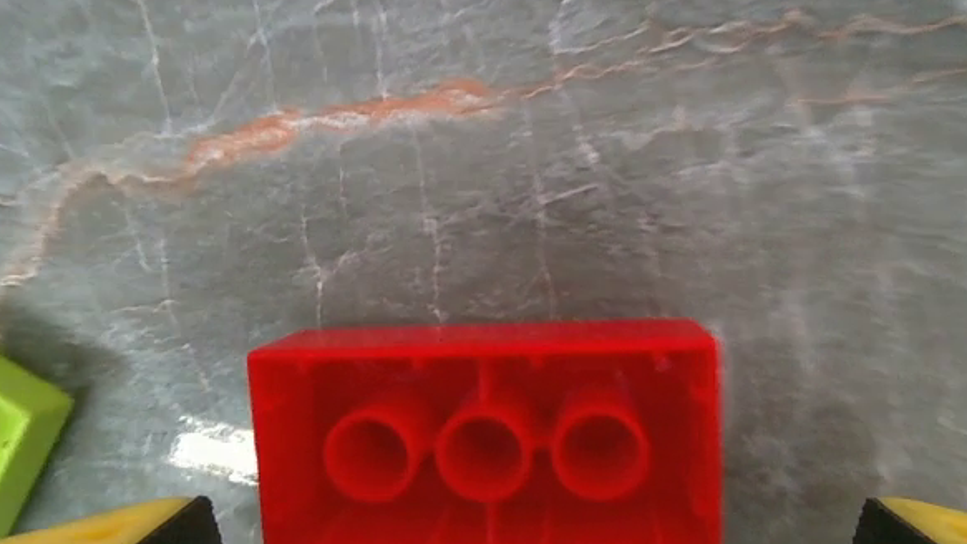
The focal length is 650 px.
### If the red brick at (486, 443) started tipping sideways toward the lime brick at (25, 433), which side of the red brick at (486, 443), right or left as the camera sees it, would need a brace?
left

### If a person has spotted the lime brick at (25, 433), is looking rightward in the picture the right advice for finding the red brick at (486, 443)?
yes

